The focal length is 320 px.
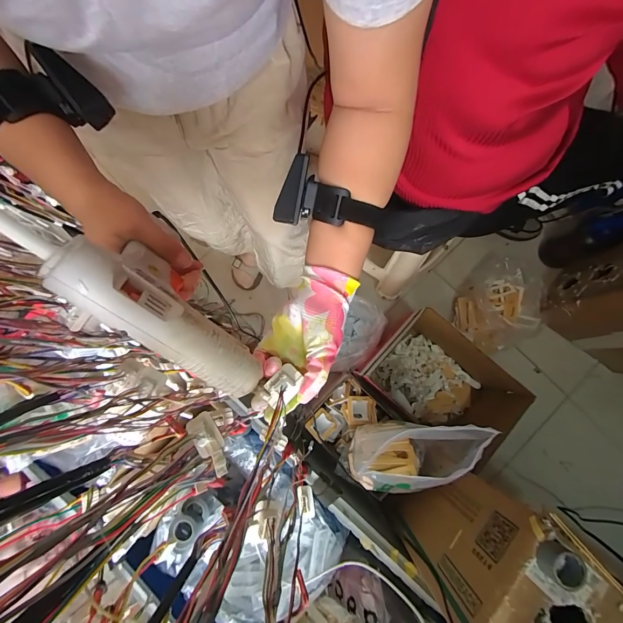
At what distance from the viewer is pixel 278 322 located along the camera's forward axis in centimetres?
35.0

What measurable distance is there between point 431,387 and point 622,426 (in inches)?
27.66

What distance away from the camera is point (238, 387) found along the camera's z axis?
269 mm

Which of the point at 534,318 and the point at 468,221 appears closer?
the point at 468,221

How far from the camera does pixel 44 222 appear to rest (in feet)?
2.505

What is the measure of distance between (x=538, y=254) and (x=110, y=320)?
136.7 centimetres

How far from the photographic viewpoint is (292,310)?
33.8 centimetres

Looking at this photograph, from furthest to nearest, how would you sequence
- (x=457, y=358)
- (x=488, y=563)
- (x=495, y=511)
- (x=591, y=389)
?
1. (x=591, y=389)
2. (x=457, y=358)
3. (x=495, y=511)
4. (x=488, y=563)

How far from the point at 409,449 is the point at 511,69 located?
2.346 ft

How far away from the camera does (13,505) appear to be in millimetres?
237

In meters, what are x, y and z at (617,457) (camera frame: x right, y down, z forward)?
(1.016, 0.485, 1.049)

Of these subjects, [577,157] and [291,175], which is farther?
[577,157]

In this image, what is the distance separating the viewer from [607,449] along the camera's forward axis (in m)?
1.058

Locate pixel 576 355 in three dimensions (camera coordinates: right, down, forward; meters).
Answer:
(0.924, 0.155, 1.102)

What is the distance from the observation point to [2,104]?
0.835 ft

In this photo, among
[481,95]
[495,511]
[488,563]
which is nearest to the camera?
[481,95]

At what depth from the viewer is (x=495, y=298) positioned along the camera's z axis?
1058 mm

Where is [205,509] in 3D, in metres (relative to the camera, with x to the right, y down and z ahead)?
(-0.239, 0.444, 0.708)

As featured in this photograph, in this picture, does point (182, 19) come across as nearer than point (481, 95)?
Yes

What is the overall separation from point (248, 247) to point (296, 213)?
2.298 feet

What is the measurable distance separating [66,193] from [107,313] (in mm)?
135

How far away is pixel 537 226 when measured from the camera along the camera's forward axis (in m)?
1.097

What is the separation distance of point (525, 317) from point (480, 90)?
94.3 centimetres
